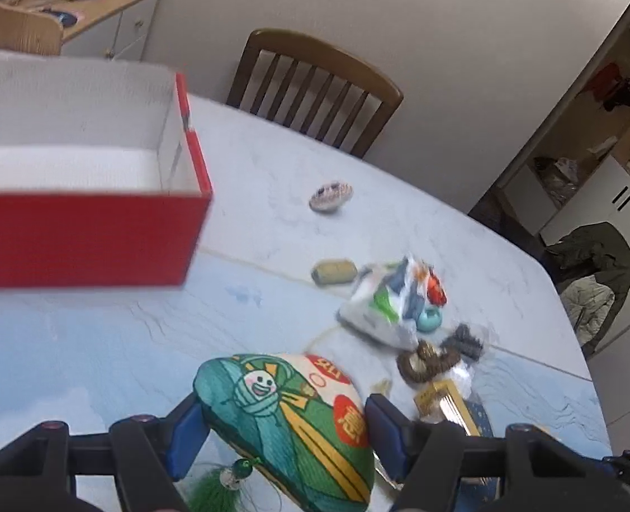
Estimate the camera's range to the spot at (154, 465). Depth: 0.073 metres.
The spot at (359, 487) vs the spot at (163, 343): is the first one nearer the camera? yes
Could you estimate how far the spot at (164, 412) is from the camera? Depth: 0.274 metres.
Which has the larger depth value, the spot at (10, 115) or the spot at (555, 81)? That's the spot at (555, 81).
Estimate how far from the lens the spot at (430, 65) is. I'd estimate 1.186 metres.
